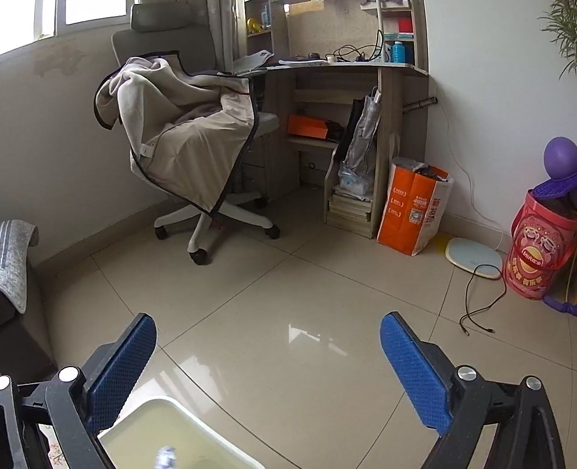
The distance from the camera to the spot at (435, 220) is 96.7 centimeters.
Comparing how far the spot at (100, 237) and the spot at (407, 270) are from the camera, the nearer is the spot at (407, 270).
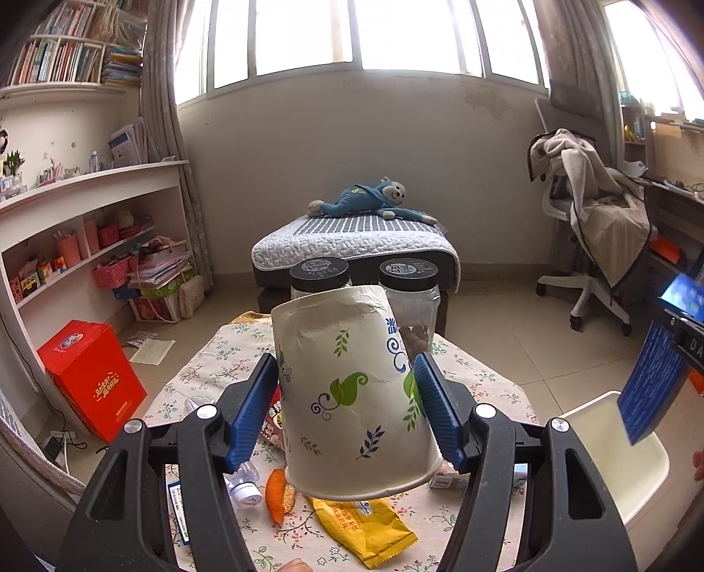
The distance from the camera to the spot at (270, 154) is 111.1 centimeters.
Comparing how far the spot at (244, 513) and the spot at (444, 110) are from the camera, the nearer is the spot at (244, 513).
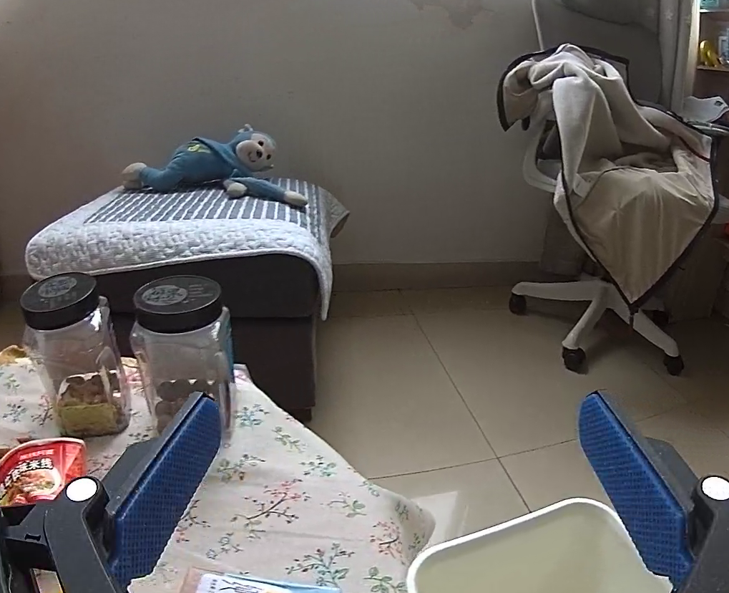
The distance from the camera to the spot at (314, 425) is 83.9 centimeters.
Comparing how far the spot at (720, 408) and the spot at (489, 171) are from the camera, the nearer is the spot at (720, 408).
